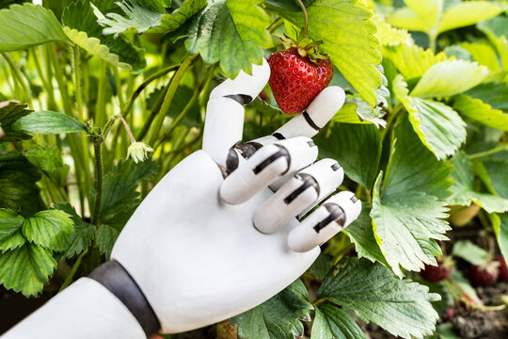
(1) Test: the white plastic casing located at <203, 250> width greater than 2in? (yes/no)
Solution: Yes
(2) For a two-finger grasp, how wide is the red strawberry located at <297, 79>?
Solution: 1.2in
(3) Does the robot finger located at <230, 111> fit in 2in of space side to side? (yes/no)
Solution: Yes
